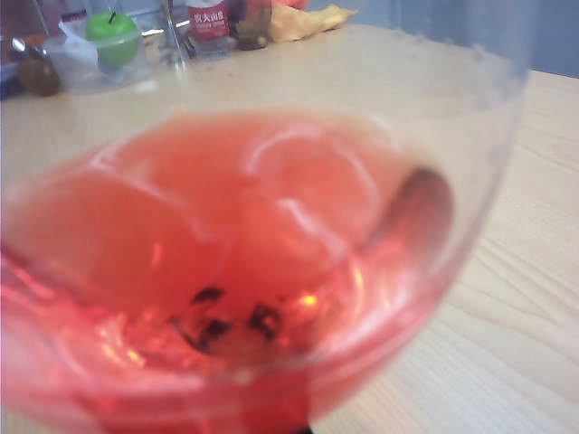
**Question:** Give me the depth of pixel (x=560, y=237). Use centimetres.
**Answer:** 26.0 cm

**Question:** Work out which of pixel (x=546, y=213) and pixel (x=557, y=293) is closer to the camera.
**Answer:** pixel (x=557, y=293)

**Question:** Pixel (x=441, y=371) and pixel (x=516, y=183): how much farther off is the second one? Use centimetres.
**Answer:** 12.8 cm

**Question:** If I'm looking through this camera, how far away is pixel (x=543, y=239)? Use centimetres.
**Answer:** 26.1 cm

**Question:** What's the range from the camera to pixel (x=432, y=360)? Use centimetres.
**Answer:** 19.7 cm

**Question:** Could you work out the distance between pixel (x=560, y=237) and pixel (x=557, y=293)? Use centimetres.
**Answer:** 5.4 cm

